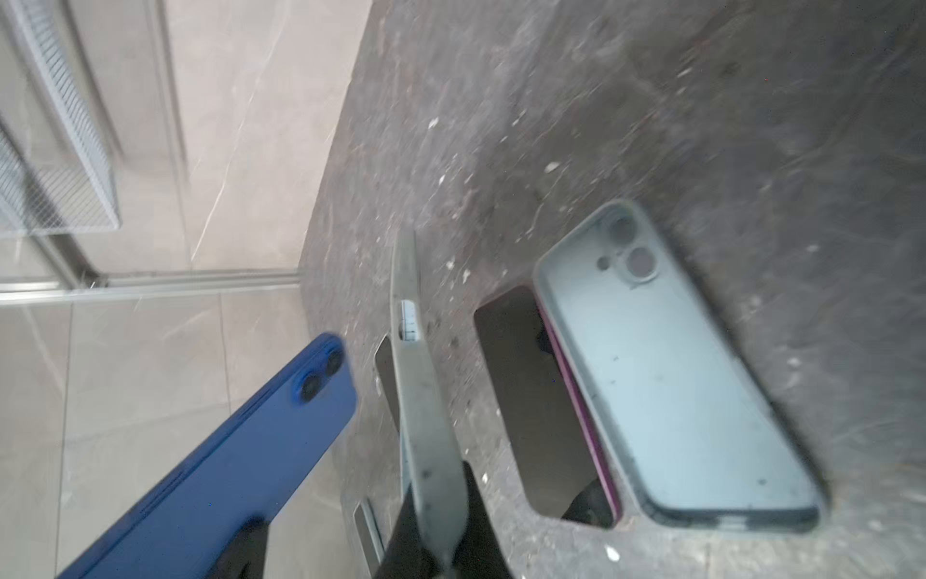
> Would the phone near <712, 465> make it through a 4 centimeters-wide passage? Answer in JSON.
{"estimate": false}
